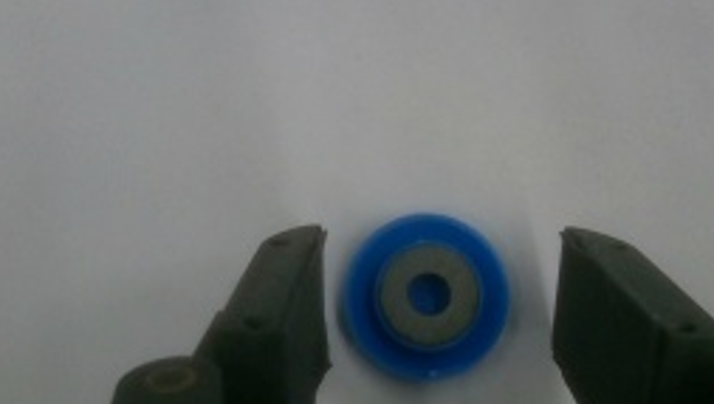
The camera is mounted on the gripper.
1. Find the distance between point (673, 326) and the camera. I need it in millimetres.
66 mm
2. camera to the small blue disc distance pls
I need it in millimetres. If something is missing from the image, reply "null".
111 mm
